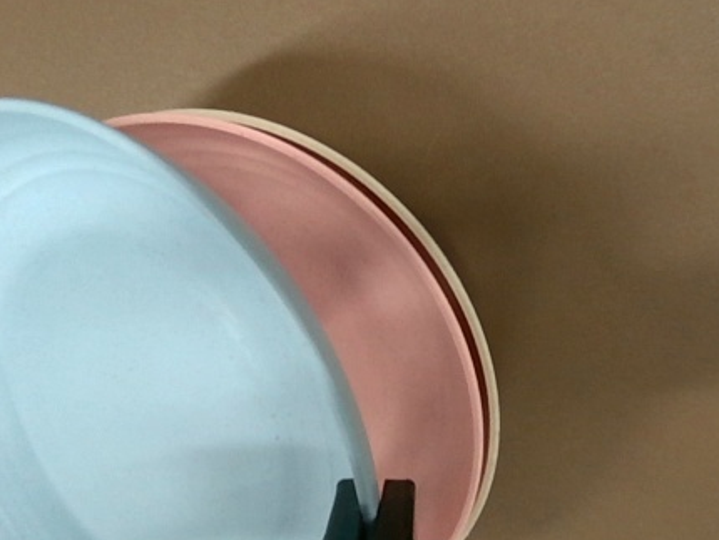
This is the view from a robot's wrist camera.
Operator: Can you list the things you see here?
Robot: Stacked plates, a brown surface and dark gripper fingertips.
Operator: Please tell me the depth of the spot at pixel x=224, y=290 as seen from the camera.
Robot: 177 millimetres
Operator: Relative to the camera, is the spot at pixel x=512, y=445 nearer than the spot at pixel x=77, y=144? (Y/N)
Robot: N
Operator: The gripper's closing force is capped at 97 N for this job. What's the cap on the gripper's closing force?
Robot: The closing force is capped at 97 N.
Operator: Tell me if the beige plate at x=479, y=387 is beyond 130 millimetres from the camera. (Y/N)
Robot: Y
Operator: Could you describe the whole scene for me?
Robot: A few round plates are loosely stacked on a plain brown surface, with the top one shifted to the left and partly out of view. Two dark gripper fingertips are at the bottom of the picture, by the edge of the top plate. A soft shadow falls across the surface to the right.
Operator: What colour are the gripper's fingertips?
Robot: The gripper's fingertips are black.
